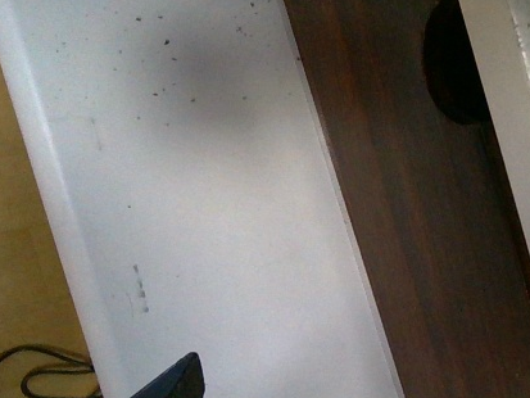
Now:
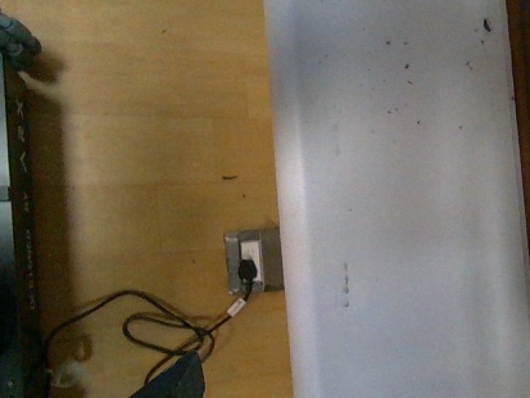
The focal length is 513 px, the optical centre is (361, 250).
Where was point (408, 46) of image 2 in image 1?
[164, 20]
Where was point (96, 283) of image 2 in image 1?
out of view
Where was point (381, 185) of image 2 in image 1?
[162, 174]
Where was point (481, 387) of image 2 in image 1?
[324, 365]
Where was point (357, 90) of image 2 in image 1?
[111, 76]
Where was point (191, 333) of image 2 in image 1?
hidden
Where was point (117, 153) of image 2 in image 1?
out of view
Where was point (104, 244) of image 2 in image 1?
out of view
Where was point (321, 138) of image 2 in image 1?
[77, 134]
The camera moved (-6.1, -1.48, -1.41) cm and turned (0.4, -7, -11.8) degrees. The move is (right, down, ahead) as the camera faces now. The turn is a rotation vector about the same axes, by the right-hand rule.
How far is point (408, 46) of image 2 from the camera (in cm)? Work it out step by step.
Same point in image 1: (164, 20)
Lens distortion: small
Without the rotation = (164, 20) rotated by (-0.4, 7, 11.8) degrees = (281, 4)
Disparity in x = 281 - 408 = -127 px
Pixels from centre = 281 - 361 = -80 px
Depth = (focal length * move right - pixels from centre * move ahead) / disparity = (513 * (-6.1) - (-80) * (-1.41)) / (-127) = (-3129.3 - 112.8) / (-127) = -3242.1 / (-127) = 25.5 cm
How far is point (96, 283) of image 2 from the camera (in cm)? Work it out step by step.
Same point in image 1: out of view, so can't triangulate
Depth ≈ 88.5 cm
